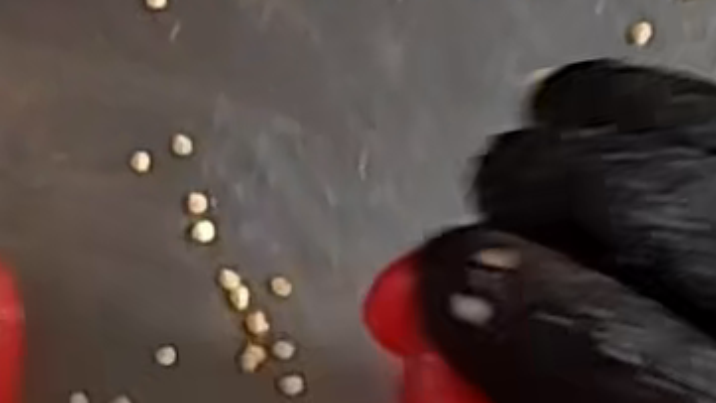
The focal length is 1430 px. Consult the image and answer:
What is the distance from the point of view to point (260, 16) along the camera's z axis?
362 millimetres

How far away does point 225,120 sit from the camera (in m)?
0.358

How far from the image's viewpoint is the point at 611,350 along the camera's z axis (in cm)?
19.3

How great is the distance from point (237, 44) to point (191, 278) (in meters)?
0.061

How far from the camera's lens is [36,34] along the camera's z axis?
364 mm

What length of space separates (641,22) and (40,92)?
15.1 cm

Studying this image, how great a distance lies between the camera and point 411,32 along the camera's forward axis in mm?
360

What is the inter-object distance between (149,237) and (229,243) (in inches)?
0.78

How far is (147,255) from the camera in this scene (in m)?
0.351

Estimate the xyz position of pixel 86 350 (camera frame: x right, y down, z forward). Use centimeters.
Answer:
(-6.7, 3.7, 34.8)

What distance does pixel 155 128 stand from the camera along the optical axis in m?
0.358

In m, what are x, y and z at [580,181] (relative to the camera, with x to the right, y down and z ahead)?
(0.032, -0.003, 0.207)

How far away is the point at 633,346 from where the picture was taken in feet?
0.635

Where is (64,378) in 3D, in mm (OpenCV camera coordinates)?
(-72, 43, 347)

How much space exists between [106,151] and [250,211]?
0.130 ft

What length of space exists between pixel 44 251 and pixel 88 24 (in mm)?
59

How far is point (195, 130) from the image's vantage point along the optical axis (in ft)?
1.173
